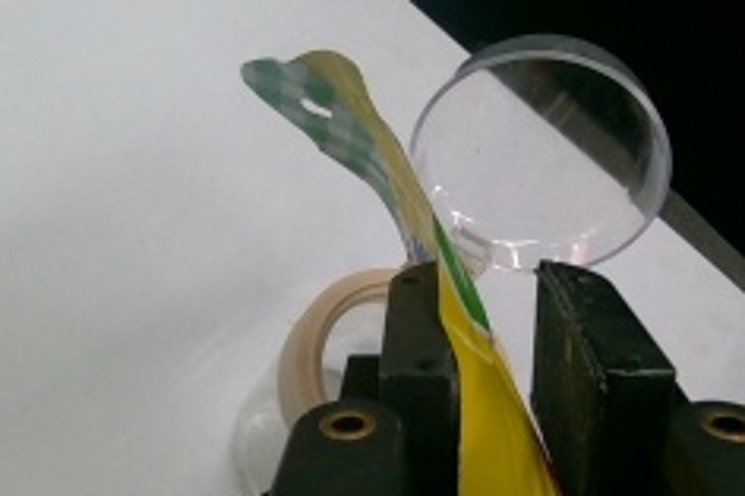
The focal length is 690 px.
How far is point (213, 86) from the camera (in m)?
0.356
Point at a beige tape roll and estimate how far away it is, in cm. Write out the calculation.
Pixel: (317, 345)
Edges: (282, 413), (361, 272)
Span in pixels = sqrt((361 - 282)^2 + (413 - 272)^2) = 162 px
Actual span ≈ 5.3 cm
Distance from the camera = focal length * actual span / span in pixels = 690 * 5.3 / 162 = 22.6 cm
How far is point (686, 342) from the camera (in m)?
0.427
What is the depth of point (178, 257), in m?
0.306
